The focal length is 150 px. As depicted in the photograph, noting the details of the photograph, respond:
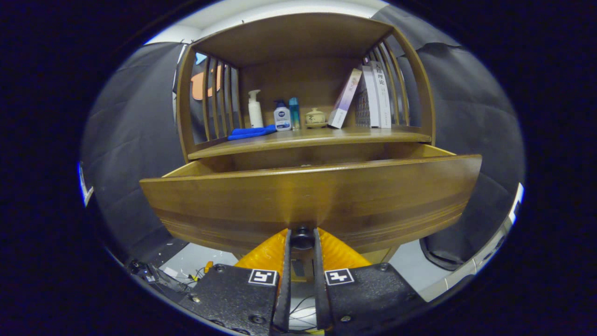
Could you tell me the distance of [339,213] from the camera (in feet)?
0.447

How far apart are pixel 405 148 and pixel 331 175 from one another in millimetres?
275

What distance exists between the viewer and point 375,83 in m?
0.332

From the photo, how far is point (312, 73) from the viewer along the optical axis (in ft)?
1.531

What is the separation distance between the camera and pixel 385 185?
0.125 m

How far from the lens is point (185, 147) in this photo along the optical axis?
0.837 ft

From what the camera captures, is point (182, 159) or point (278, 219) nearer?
point (278, 219)

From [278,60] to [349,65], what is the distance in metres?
0.291

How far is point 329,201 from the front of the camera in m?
0.132

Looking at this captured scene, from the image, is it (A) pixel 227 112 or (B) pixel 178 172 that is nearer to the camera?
(B) pixel 178 172

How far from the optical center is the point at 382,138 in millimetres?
230

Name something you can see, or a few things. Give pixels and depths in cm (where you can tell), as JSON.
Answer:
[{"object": "drawer", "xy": [308, 200], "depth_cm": 13.2}, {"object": "countertop", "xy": [308, 137], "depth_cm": 26.8}, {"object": "little round pot", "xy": [315, 117], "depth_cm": 47.2}, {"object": "thin teal bottle", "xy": [294, 112], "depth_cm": 50.9}, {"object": "small dark knob", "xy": [302, 239], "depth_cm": 12.0}, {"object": "wooden cabinet", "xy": [422, 93]}]

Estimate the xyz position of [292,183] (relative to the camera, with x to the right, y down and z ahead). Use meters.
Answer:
(-0.009, 0.012, 0.126)

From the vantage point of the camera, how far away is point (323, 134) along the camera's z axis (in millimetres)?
302

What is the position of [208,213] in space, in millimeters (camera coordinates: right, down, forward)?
(-107, 57, 139)

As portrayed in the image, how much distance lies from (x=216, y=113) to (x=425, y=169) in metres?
0.501

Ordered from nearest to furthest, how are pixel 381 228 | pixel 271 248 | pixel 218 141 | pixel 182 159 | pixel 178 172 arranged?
1. pixel 271 248
2. pixel 381 228
3. pixel 178 172
4. pixel 218 141
5. pixel 182 159

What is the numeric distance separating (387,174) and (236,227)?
0.167 m
